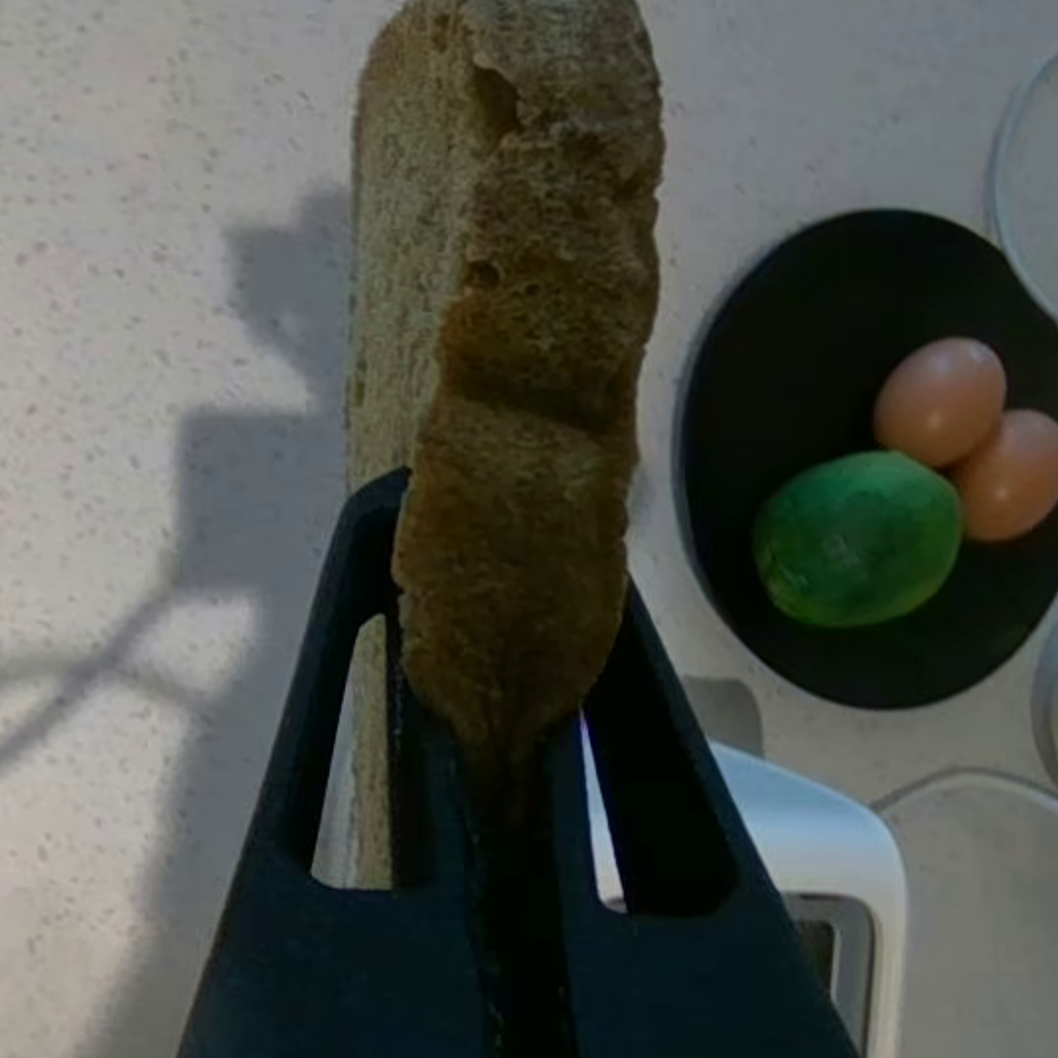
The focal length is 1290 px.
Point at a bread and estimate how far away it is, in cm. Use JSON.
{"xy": [508, 95], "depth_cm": 9.0}
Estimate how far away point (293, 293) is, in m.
0.455
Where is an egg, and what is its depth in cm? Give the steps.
Pixel: (938, 405)
Endpoints: (888, 375), (995, 422)
Span in pixels = sqrt((995 - 888)**2 + (422 - 375)**2) = 117 px
Physical span ~ 4.3 cm
Distance = focal length * physical span / span in pixels = 1290 * 4.3 / 117 = 47.4 cm
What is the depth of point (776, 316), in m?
0.499
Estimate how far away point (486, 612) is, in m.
0.092
